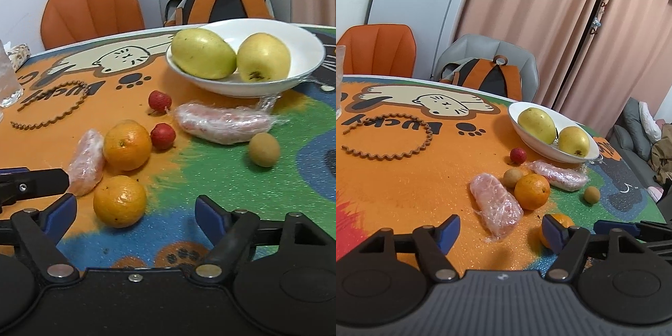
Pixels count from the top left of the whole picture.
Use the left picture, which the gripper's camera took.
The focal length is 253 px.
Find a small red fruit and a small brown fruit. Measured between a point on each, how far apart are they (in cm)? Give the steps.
Small red fruit: at (163, 135), depth ~ 23.1 cm
Small brown fruit: at (264, 149), depth ~ 17.9 cm
Offset in the image plane ~ 7.6 cm
Depth offset = 23.1 - 17.9 = 5.2 cm
Straight-line distance = sqrt(offset in the image plane**2 + depth offset**2) = sqrt(7.6**2 + 5.2**2) = 9.2 cm
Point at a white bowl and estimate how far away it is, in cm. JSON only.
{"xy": [307, 49], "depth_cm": 25.2}
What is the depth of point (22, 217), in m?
0.086
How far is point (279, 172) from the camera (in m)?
0.180
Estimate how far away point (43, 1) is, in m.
1.052
